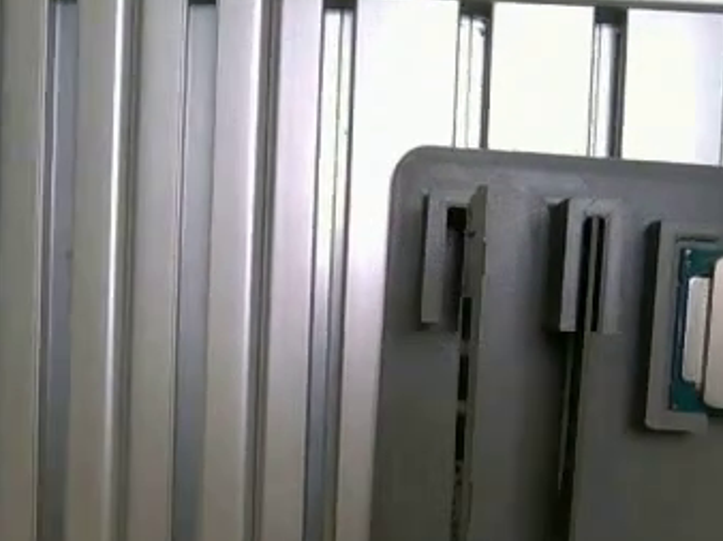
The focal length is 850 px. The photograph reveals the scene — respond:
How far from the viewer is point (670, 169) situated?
0.239 metres

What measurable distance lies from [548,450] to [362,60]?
0.124m

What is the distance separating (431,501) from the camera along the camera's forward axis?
9.29 inches

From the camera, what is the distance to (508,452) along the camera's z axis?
0.235m

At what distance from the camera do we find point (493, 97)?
0.249 metres

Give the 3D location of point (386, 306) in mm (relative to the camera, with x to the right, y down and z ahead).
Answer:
(7, 11, 242)

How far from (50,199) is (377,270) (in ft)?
0.321

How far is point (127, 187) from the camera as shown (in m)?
0.251

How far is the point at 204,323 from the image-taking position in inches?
9.78

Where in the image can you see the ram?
[463, 383]

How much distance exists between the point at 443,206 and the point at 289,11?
7.5 centimetres

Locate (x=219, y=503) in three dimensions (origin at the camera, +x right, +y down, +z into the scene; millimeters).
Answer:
(-42, 68, 243)

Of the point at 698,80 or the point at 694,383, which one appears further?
the point at 698,80

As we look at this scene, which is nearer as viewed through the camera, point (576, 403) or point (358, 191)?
point (576, 403)

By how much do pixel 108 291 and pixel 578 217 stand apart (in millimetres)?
135

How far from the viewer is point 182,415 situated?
0.810 ft

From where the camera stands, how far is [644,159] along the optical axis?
9.71 inches
